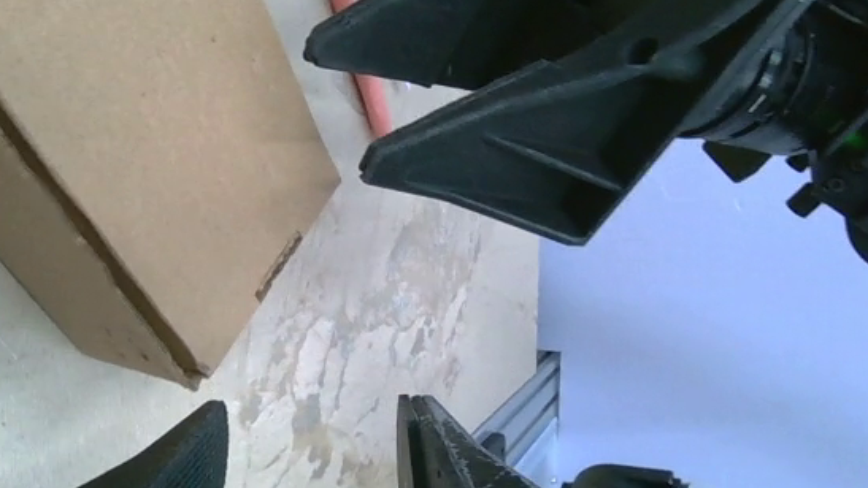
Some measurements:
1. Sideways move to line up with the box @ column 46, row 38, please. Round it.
The side offset from the fingertips to the box @ column 46, row 38 works out to 6 centimetres left.
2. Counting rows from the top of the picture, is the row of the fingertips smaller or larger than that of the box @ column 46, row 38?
The row number is larger for the fingertips.
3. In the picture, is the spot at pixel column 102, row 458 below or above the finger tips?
The spot at pixel column 102, row 458 appears below the finger tips in the picture.
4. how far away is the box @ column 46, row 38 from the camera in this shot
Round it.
In camera coordinates, the box @ column 46, row 38 has a depth of 14 centimetres.
